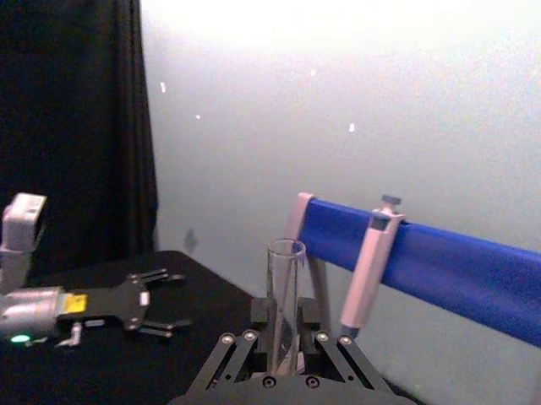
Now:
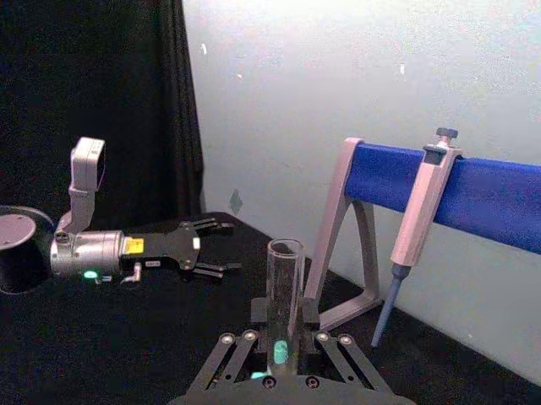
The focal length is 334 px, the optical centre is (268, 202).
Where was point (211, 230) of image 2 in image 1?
[161, 282]
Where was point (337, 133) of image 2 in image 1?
[292, 182]
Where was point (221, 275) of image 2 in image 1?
[168, 334]
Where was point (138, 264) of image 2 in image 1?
[77, 325]
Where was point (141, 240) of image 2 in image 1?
[83, 297]
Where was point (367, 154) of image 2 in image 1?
[318, 211]
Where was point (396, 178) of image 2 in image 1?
[345, 236]
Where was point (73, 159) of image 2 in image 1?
[7, 218]
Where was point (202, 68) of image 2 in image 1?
[160, 106]
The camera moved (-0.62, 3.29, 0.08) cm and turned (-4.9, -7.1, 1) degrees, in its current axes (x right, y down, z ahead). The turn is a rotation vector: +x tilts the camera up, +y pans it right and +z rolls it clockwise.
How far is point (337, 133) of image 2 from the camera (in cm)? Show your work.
In image 1: (292, 182)
Lens distortion: small
Corrected for the turn = (292, 182) rotated by (4.9, 7.1, -1) degrees = (334, 152)
Disparity in y = 152 − 133 = 19 px
Pixels from centre = 152 − 202 = -50 px
Depth = (focal length × move down − pixels from centre × move ahead) ÷ disparity = (334 × 3.29 − (-50) × 0.08) ÷ 19 = (1098.86 − (-4)) ÷ 19 = 1102.86 ÷ 19 = 58.0 cm
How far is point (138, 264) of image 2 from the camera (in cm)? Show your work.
In image 1: (77, 325)
Lens distortion: small
Corrected for the turn = (77, 325) rotated by (4.9, 7.1, -1) degrees = (134, 290)
Disparity in y = 290 − 264 = 26 px
Pixels from centre = 290 − 202 = 88 px
Depth = (focal length × move down − pixels from centre × move ahead) ÷ disparity = (334 × 3.29 − 88 × 0.08) ÷ 26 = (1098.86 − 7.04) ÷ 26 = 1091.82 ÷ 26 = 42.0 cm
